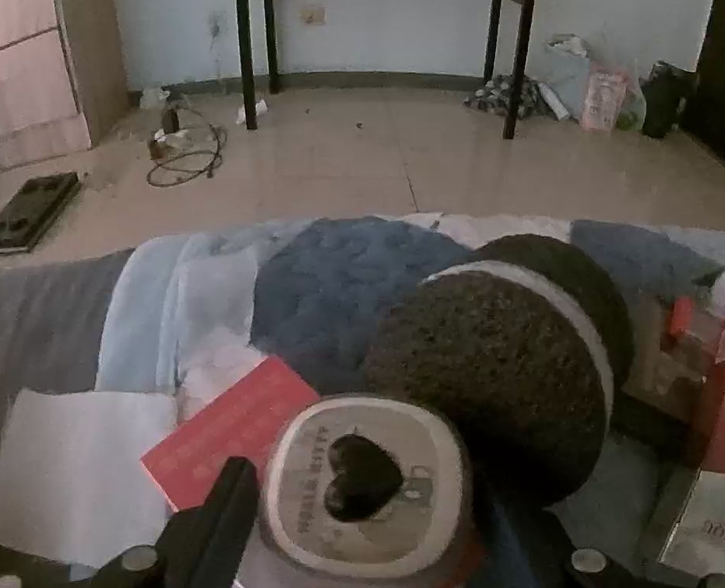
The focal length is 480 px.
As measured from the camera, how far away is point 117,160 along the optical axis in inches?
51.14

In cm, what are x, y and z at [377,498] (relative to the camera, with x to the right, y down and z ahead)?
(0.3, 4.0, 8.9)

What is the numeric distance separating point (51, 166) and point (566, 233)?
1.618 meters

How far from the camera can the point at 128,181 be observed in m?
1.199

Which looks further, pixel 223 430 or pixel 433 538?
pixel 223 430

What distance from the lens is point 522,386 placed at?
0.326 feet

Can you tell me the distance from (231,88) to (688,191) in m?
1.645

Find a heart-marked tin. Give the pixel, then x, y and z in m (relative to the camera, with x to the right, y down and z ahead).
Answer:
(367, 496), at (0.001, 0.040, 0.089)

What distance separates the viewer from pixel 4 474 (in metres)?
0.138

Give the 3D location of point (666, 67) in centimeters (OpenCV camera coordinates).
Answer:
(118.9, -93.4, 147.0)

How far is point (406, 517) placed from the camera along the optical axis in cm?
8.9

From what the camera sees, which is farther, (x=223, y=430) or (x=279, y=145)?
(x=279, y=145)

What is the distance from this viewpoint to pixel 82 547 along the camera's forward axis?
0.410 ft

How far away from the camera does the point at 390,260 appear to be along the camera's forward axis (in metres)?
0.213

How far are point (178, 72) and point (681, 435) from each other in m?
1.902

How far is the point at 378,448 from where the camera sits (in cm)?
9.5

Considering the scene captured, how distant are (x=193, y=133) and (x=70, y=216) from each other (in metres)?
0.483

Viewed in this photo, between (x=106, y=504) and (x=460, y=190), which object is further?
(x=460, y=190)
